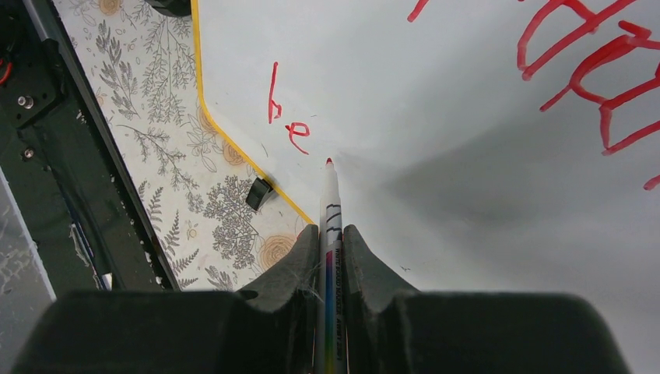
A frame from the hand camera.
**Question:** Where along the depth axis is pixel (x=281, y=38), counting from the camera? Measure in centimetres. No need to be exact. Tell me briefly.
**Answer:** Estimated at 18 cm.

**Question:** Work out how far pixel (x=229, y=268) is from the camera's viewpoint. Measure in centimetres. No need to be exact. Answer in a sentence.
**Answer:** It's 31 cm away.

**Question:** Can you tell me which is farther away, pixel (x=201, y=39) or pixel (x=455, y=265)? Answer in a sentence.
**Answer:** I'd go with pixel (x=201, y=39).

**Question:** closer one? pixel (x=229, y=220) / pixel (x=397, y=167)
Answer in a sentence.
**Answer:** I'd say pixel (x=397, y=167).

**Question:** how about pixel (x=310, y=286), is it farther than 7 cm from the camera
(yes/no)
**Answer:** Yes

